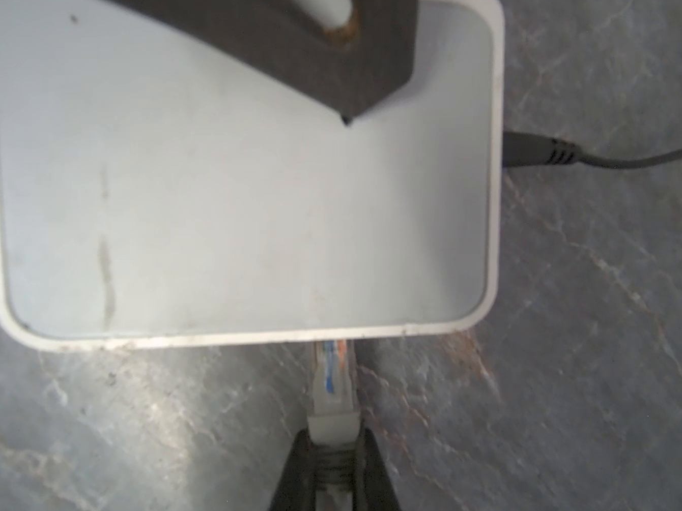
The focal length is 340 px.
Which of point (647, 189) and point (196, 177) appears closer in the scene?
point (196, 177)

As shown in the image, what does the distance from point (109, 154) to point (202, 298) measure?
1.28 inches

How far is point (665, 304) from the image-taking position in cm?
11.5

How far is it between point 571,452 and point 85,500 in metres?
0.14

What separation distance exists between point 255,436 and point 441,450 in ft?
0.18

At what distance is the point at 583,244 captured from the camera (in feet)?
0.35

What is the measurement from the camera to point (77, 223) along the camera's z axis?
0.221ft

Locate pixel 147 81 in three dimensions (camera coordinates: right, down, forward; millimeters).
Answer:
(-39, -33, 67)

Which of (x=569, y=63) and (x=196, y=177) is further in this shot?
(x=569, y=63)

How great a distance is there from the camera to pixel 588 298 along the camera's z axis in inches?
4.32

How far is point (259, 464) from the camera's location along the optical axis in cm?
9.6

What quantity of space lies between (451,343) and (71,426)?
0.347ft

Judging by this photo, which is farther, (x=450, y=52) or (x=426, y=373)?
(x=426, y=373)

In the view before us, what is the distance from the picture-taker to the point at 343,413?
0.09m

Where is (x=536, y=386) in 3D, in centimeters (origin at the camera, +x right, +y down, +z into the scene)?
(6.1, 3.8, 10.9)

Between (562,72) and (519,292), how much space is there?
0.06 meters

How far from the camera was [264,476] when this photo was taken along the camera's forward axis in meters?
0.10

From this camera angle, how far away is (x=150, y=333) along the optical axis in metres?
0.07

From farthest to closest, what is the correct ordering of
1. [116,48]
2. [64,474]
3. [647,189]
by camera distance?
[647,189] > [64,474] > [116,48]

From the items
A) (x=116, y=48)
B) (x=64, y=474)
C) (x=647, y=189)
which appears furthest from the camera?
(x=647, y=189)

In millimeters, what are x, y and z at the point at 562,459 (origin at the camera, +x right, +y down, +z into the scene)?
(71, 61, 112)

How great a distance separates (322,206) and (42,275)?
2.29 inches

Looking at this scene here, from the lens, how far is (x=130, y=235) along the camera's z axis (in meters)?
0.07
